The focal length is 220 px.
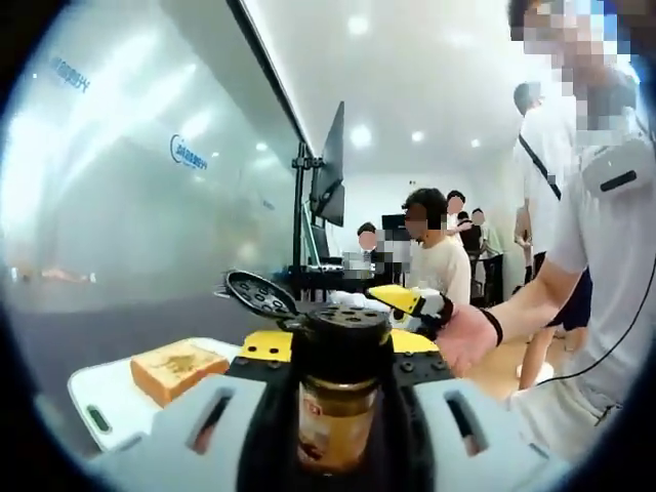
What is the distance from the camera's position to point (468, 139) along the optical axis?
2269 mm

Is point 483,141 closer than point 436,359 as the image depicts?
No

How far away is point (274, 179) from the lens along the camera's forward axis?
1.646 m

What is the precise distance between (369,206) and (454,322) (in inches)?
133.76

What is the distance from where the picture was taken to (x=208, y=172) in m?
0.816

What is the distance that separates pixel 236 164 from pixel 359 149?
2133mm

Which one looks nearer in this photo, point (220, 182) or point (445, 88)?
point (220, 182)

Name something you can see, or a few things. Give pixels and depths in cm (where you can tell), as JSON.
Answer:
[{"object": "dark table", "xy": [154, 318]}, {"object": "white cutting board", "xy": [103, 405]}, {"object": "stand", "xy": [298, 215], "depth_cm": 100.2}, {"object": "pepper jar", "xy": [336, 415], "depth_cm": 7.2}, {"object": "frosted glass wall", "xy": [123, 185]}]

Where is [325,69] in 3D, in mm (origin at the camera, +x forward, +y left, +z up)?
(1402, 71, 1392)

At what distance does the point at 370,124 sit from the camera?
2245mm

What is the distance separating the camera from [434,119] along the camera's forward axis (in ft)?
6.617

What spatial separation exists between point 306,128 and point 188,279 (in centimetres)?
215.0

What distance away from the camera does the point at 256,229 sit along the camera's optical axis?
1.369m

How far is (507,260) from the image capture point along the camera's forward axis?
2387 mm

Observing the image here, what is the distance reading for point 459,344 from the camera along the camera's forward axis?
222mm

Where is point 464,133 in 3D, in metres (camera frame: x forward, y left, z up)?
(2.170, -1.672, 1.319)

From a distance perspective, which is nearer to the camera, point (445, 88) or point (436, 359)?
point (436, 359)

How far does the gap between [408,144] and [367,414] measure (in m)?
3.048
